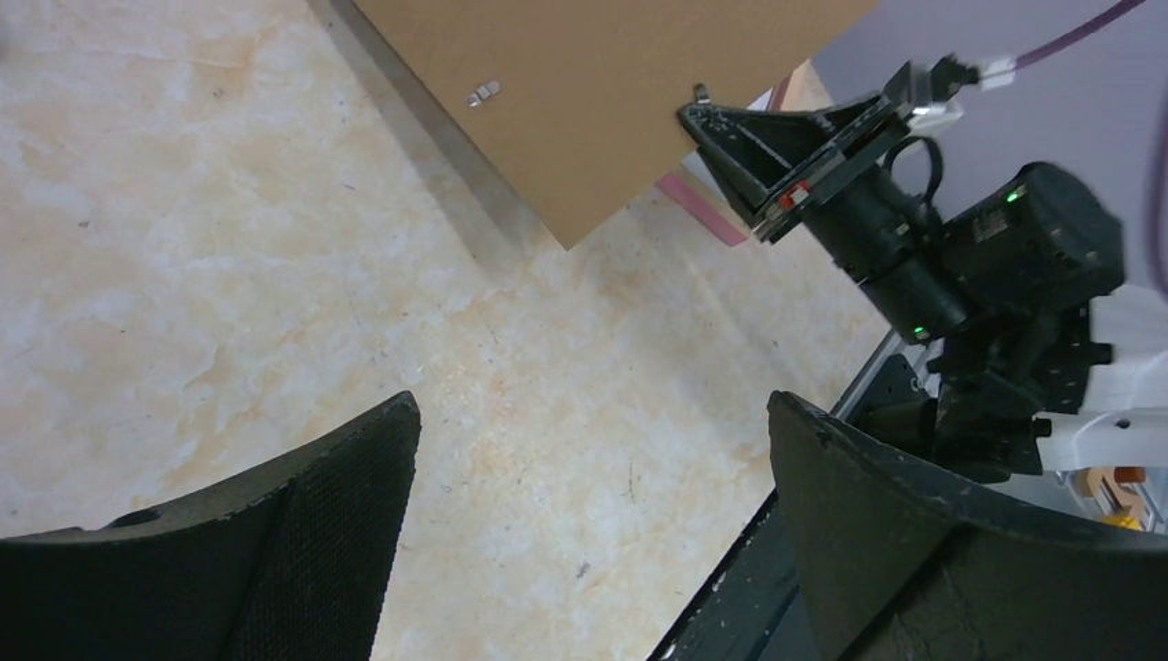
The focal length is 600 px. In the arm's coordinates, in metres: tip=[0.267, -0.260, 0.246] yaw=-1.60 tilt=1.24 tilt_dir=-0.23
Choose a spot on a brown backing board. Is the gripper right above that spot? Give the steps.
Brown backing board: at (598, 62)
Going straight down, the gripper lands at: (395, 472)
Offset right in the picture ~ 0.078 m
Offset up in the picture ~ 0.246 m
Picture right, in the arm's axes = (cos(yaw), sin(yaw)) = (cos(-1.60), sin(-1.60)) = (-0.029, -1.000)
Picture up, in the arm's axes = (-sin(yaw), cos(yaw)) = (1.000, -0.029)
Move = offset right * picture right + offset up * picture up = 0.078 * (-0.029, -1.000) + 0.246 * (1.000, -0.029) = (0.244, -0.085) m
Target = tip + move = (0.267, -0.260) + (0.244, -0.085) = (0.511, -0.345) m
Length of the move = sqrt(0.244**2 + (-0.085)**2) = 0.258 m
Lined up (within 0.02 m)? 0.258 >= 0.02, so no
